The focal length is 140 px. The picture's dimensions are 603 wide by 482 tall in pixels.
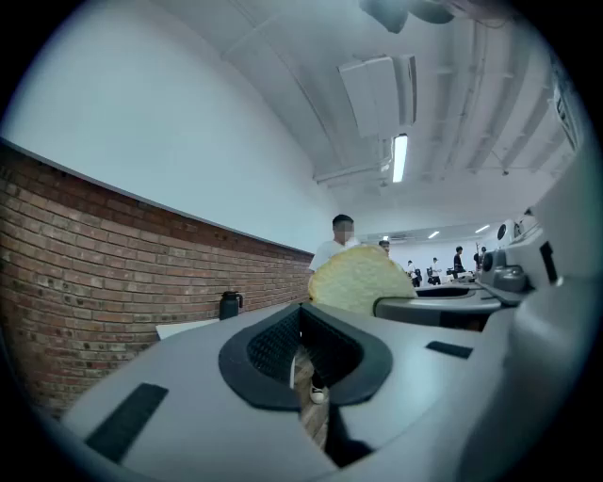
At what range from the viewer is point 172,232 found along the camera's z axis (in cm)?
68.2

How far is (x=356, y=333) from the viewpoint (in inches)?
2.51

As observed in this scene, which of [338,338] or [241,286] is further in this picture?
[241,286]

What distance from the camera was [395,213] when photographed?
3.15m

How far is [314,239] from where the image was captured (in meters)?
2.15

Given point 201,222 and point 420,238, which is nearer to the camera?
point 201,222

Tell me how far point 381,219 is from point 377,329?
3831 millimetres

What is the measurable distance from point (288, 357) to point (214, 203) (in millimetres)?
965

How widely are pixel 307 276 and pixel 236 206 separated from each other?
61.65 inches

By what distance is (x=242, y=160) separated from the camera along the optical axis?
1016 millimetres

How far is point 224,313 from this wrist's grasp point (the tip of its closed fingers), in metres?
0.99

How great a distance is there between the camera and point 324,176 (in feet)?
7.68

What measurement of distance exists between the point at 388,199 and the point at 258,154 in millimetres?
3320

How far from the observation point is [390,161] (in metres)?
1.79

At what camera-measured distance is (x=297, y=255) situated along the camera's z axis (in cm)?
193.4

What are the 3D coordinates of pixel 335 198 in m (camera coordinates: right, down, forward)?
(0.904, -1.095, 3.600)

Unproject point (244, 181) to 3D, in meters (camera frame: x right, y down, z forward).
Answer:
(-0.453, -0.466, 1.040)

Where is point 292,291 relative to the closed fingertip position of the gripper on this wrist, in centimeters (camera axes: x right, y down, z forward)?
(-12.4, 61.9, 166.3)

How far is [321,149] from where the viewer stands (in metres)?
2.15

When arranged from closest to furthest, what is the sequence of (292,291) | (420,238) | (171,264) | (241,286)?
(171,264) → (241,286) → (292,291) → (420,238)

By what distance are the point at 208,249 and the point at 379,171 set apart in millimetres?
2509

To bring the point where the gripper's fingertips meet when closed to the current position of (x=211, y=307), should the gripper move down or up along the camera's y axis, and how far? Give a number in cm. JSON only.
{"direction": "down", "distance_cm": 43.0}

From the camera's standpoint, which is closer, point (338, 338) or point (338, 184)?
point (338, 338)

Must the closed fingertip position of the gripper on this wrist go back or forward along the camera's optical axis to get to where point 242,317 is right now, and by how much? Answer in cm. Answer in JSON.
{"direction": "back", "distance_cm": 2.7}

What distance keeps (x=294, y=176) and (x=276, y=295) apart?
1.47 meters

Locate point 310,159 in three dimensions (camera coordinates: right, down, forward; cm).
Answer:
(15.7, -140.9, 229.6)

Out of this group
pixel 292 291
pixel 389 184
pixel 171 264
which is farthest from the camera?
pixel 389 184
